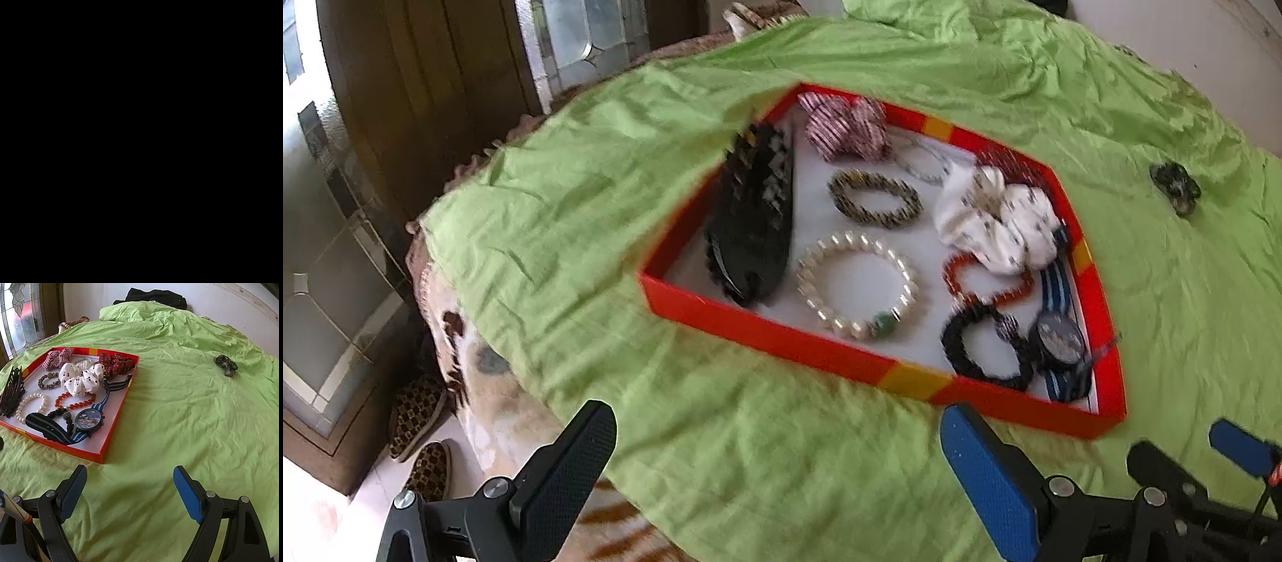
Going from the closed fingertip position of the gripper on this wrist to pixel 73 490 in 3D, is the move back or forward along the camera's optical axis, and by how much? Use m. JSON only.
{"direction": "back", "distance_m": 0.053}

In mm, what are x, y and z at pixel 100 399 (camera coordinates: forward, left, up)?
(216, 66, 40)

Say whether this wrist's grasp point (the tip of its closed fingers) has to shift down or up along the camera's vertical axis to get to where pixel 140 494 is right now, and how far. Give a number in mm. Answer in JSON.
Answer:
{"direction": "down", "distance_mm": 37}

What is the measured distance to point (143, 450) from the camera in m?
0.175

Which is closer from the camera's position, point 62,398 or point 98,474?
point 98,474

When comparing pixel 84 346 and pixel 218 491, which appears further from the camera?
pixel 84 346

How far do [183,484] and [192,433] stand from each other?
0.435 feet

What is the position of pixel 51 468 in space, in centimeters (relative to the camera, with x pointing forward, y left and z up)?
(12.8, 10.8, -5.6)

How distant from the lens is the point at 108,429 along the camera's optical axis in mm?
183

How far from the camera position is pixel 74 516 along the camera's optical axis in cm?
10.5

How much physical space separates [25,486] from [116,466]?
0.424 ft

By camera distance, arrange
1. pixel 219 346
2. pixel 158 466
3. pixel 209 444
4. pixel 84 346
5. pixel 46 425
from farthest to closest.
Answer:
pixel 219 346 > pixel 84 346 > pixel 209 444 > pixel 158 466 > pixel 46 425

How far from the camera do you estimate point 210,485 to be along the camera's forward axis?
0.499ft

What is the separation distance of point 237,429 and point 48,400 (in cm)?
39.2

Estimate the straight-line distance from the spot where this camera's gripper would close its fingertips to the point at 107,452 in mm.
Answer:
52

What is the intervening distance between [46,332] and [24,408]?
101.4cm

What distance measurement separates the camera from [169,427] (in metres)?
0.208

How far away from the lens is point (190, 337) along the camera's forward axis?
1.484 feet

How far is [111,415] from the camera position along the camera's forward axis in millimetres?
200

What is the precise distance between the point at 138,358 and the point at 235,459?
11.76 inches

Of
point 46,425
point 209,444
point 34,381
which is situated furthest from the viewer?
point 34,381

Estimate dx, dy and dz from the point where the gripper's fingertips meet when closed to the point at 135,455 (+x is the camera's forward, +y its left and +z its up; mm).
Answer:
(42, -3, 1)

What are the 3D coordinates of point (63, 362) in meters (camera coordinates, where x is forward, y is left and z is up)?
(0.248, 0.175, 0.145)

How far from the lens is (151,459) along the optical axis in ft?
0.548

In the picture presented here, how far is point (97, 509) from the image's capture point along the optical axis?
11.5 centimetres

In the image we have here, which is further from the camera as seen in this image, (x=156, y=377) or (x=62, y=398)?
(x=156, y=377)

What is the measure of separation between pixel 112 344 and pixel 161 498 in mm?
450
